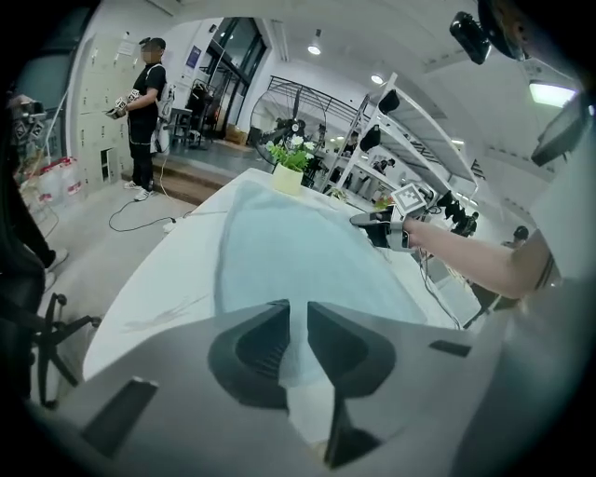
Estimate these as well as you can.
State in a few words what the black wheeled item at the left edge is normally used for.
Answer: sitting on
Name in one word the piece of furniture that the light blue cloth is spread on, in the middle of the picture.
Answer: table
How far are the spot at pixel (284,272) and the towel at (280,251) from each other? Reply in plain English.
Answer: The estimated distance from the towel at (280,251) to the spot at pixel (284,272) is 3.5 centimetres.
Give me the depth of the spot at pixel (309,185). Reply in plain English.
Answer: The range from the camera to the spot at pixel (309,185) is 273.3 centimetres.
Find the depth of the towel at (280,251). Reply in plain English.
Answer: The distance from the camera to the towel at (280,251) is 18.5 centimetres.
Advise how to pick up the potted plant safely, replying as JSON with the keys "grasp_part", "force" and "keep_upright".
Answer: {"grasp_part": "sides of the pot", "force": "gentle but firm", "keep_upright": true}
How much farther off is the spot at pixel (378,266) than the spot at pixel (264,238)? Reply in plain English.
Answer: Subtracting the depth of the spot at pixel (264,238) from that of the spot at pixel (378,266) gives 5.6 centimetres.
